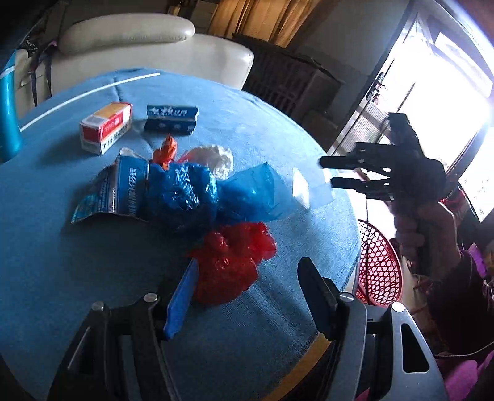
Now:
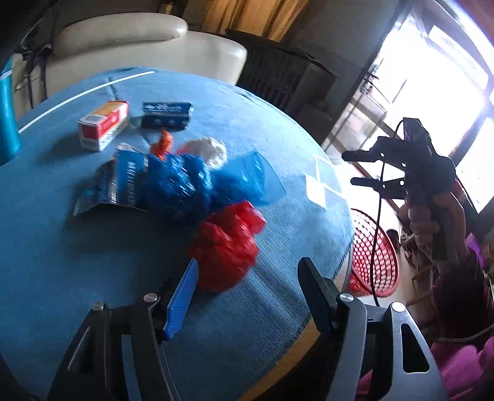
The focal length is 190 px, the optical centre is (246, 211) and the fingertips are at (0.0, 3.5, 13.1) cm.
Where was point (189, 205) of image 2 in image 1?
[193, 218]
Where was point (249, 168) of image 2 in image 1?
[258, 180]
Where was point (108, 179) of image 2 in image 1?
[108, 186]
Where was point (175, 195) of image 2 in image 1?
[178, 208]
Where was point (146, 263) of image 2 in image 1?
[146, 276]
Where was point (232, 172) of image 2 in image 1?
[239, 184]
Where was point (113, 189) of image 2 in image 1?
[113, 197]
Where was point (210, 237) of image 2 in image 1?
[214, 252]
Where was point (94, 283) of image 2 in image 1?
[92, 293]
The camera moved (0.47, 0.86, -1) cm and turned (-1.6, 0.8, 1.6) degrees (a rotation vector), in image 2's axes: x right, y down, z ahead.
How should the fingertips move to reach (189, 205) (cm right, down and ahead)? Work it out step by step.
Same point in image 1: (193, 218)
Lens distortion: small
Corrected for the turn = (193, 218) rotated by (1.6, -0.8, -1.6) degrees = (190, 214)
Disparity in y = 214 - 205 = 9 px, too small to triangulate
Estimated depth ≈ 15.8 cm
Right of the camera ≈ -4.9 cm
Down from the camera ≈ -0.5 cm
From the fingertips = (right, down, depth) - fingertips = (-4.9, -0.5, 15.8) - (0.0, 3.5, 13.1) = (-4.9, -4.0, 2.7) cm
Between the fingers? no
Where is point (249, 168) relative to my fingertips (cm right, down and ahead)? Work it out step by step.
Same point in image 1: (258, 180)
Lens distortion: small
Corrected for the turn = (258, 180) rotated by (1.6, -0.8, -1.6) degrees = (254, 174)
Disparity in y = 174 - 168 = 6 px, too small to triangulate
Estimated depth ≈ 18.0 cm
Right of the camera = (x - centre x) · depth / focal length = (249 - 246) · 18.0 / 190 = 0.3 cm
Down from the camera = (y - centre y) · depth / focal length = (168 - 211) · 18.0 / 190 = -4.1 cm
From the fingertips = (right, down, depth) - fingertips = (0.3, -4.1, 18.0) - (0.0, 3.5, 13.1) = (0.3, -7.6, 4.9) cm
Between the fingers? no
